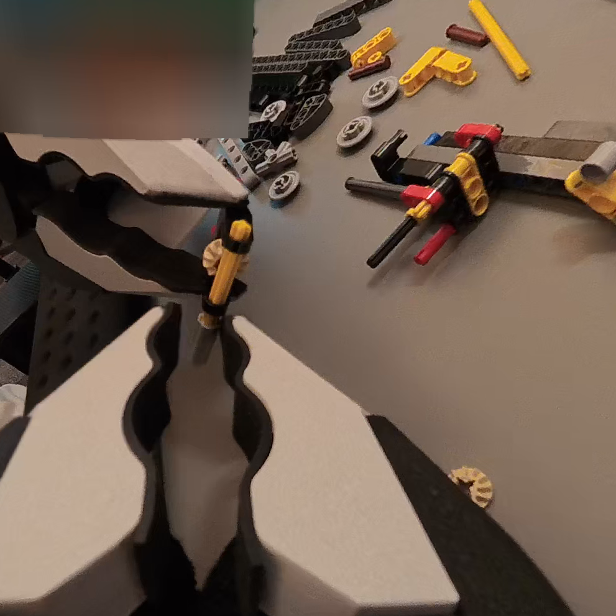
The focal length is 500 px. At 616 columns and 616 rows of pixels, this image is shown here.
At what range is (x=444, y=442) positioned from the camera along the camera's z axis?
0.161 m

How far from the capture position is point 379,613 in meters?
0.062

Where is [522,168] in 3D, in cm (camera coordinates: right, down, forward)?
(6.9, -4.5, 19.6)

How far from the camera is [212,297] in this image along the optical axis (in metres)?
0.137

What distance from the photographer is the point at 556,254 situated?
18.1 cm

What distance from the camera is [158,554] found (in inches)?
7.02

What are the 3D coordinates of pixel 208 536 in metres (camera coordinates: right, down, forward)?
(-0.039, 0.089, 0.181)

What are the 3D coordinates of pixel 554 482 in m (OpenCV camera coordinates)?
(0.062, 0.047, 0.141)

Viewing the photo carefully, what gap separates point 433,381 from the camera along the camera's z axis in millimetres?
175

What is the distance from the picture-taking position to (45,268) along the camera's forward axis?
21.0 centimetres

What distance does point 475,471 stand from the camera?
0.491 ft

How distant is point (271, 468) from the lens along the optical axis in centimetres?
8.1
